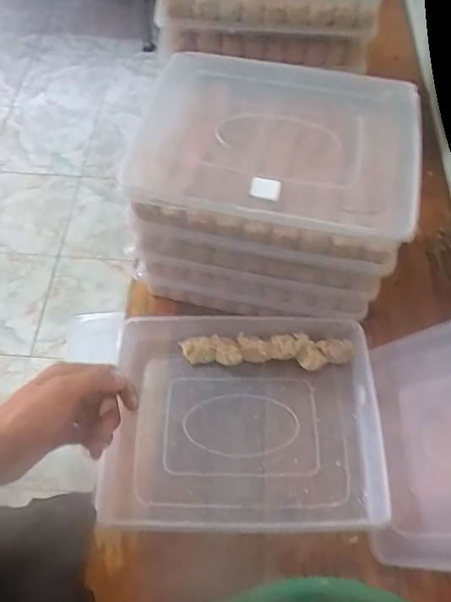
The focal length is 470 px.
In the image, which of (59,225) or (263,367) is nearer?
(263,367)

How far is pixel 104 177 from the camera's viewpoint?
1.90m

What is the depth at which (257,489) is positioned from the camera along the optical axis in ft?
2.11

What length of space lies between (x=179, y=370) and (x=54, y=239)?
120.9cm

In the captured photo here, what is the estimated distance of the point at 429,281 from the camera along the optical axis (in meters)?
0.82

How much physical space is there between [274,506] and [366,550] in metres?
0.13

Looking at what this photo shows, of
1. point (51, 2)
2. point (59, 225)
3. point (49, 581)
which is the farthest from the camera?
point (51, 2)

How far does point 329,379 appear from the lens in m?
0.72

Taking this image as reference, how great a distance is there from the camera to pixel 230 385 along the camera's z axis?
712 mm

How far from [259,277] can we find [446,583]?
46.3 cm

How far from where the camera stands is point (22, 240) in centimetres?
178.1

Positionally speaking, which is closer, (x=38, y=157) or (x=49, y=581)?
(x=49, y=581)

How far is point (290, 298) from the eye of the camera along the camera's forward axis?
70.0 centimetres

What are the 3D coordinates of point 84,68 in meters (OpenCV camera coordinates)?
(-0.693, -1.135, 2.324)

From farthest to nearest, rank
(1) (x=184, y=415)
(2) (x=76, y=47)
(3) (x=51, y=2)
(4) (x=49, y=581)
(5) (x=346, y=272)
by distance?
(2) (x=76, y=47) > (3) (x=51, y=2) > (1) (x=184, y=415) > (5) (x=346, y=272) > (4) (x=49, y=581)

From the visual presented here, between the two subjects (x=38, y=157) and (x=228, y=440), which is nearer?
(x=228, y=440)

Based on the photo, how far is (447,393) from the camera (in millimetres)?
595

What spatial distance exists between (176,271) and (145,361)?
148 millimetres

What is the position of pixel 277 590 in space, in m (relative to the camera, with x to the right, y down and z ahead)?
(0.060, 0.334, 0.547)

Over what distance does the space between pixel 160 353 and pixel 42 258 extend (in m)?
1.17

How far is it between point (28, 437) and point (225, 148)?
431 mm

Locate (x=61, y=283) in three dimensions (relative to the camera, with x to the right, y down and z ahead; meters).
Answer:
(-0.589, -0.062, 1.702)

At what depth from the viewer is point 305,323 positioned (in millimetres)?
715
